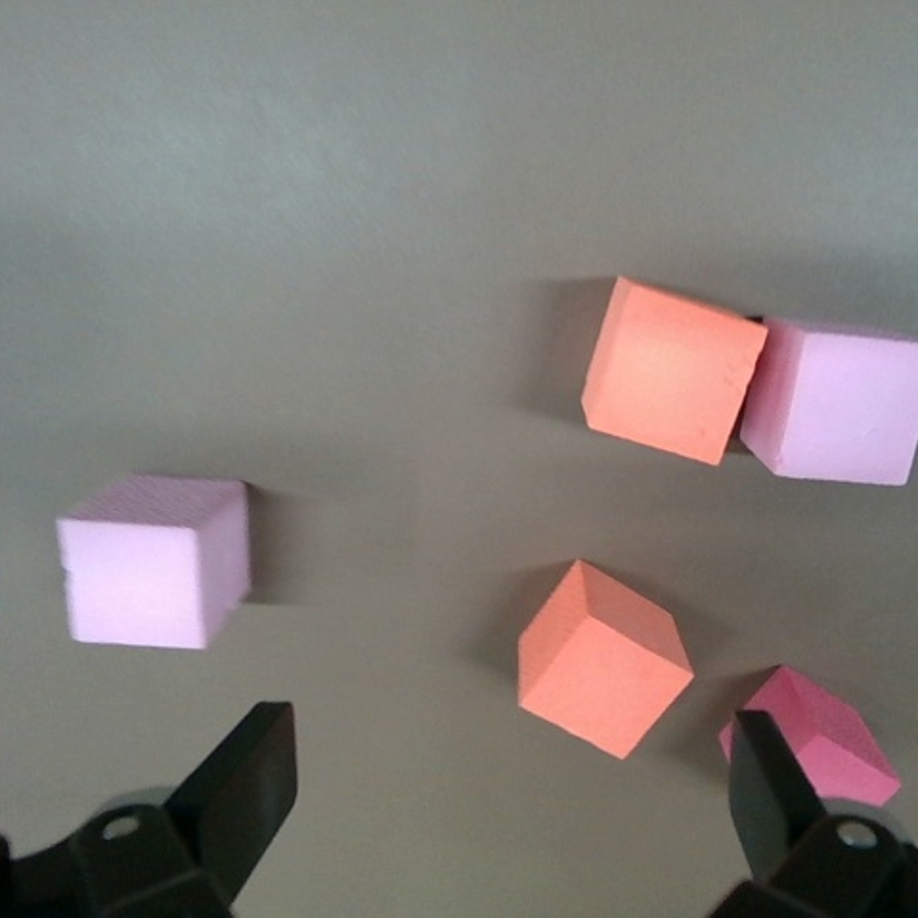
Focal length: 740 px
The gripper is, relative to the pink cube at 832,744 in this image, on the left.
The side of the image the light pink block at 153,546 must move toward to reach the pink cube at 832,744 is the right.
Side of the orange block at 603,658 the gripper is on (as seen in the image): left
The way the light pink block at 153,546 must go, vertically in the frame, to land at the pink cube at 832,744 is down.
